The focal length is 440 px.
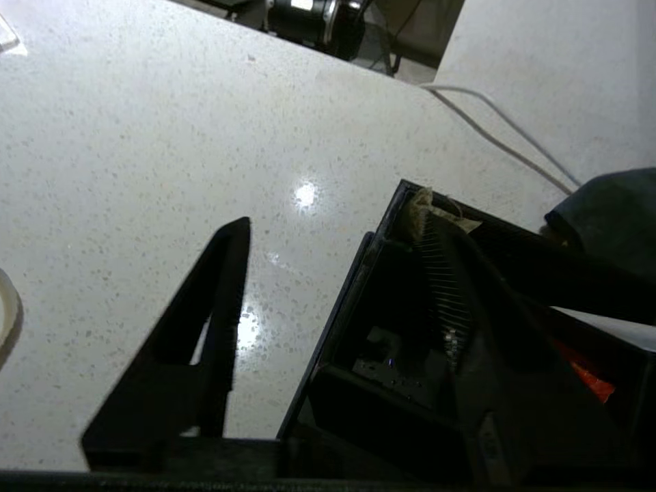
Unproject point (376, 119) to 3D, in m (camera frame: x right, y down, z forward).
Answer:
(0.044, -0.115, 0.408)

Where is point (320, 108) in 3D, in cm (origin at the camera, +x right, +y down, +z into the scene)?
(-0.8, -12.6, 40.7)

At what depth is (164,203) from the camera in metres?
0.339

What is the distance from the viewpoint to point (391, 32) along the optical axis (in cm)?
148.6

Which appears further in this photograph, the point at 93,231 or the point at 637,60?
the point at 637,60

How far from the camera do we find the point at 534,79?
0.462 metres

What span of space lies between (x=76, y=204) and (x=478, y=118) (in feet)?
1.176

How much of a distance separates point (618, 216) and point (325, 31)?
905mm

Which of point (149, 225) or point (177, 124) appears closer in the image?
point (149, 225)

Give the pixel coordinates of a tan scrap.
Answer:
(419, 203)

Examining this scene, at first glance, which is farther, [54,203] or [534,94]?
[534,94]

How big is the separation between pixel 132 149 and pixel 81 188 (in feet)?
0.170

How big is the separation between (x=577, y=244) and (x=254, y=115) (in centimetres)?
28.0

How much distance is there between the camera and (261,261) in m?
0.326

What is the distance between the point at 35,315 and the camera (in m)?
0.287

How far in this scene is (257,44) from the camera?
439 millimetres

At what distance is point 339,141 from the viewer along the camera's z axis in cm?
39.0

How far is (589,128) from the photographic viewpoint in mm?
434
